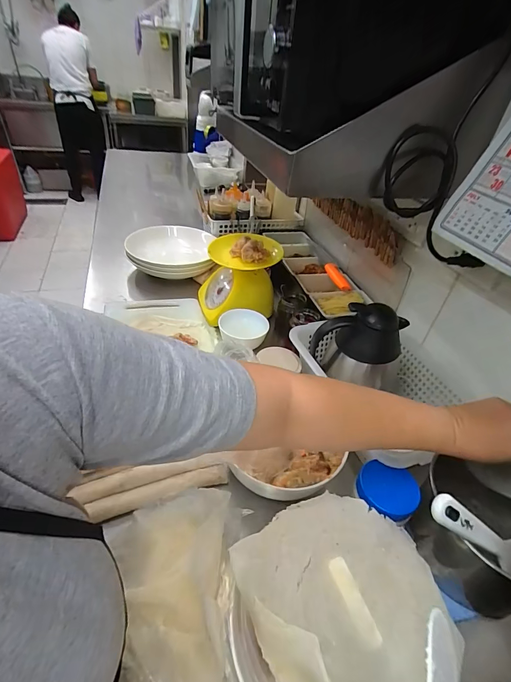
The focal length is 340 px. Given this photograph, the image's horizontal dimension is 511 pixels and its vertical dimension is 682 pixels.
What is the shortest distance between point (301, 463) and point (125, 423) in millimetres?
305

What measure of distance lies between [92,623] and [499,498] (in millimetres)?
473

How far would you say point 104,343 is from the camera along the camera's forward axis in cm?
19.2

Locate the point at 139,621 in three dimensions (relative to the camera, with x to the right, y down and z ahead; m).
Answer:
(-0.105, 0.254, 0.306)

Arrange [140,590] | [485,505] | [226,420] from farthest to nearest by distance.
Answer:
[485,505] → [140,590] → [226,420]

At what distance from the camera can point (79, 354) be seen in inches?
7.06

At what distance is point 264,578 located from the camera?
1.012ft

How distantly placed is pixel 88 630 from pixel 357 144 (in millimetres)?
549

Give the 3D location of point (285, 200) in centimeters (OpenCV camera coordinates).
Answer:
(9.4, -44.0, 106.1)

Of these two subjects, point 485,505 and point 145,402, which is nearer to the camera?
point 145,402

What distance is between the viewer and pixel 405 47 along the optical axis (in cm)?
48.3

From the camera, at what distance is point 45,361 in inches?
6.62

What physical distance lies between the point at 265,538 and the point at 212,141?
2070mm

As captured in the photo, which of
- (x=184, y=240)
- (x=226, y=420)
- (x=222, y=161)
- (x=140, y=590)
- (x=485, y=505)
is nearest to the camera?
(x=226, y=420)

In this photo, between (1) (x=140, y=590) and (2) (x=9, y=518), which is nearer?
(2) (x=9, y=518)

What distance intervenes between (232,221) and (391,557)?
92.4 centimetres

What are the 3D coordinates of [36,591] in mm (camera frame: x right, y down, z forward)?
(-109, 125, 168)

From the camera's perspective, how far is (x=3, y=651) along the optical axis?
5.94 inches

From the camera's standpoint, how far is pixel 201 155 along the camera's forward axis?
79.67 inches

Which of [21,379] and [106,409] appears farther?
[106,409]

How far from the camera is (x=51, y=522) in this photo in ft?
0.620

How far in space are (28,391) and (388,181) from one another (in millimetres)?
499

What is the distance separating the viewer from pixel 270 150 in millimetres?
528
